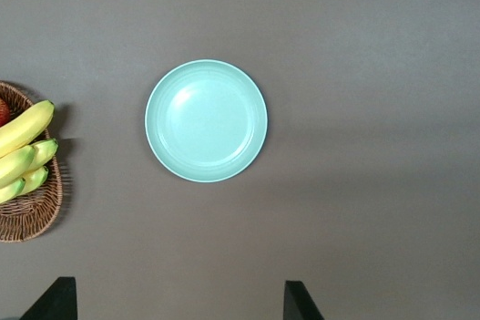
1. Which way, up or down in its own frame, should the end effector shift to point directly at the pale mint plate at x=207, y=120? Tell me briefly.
It's up in the gripper's frame.
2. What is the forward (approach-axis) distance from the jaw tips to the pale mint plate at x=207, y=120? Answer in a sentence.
The pale mint plate at x=207, y=120 lies ahead of the gripper tips, along the gripper axis, by 43.8 centimetres.
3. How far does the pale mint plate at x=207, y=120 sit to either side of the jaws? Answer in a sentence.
The side offset from the fingertips to the pale mint plate at x=207, y=120 works out to 1.6 centimetres to the right.
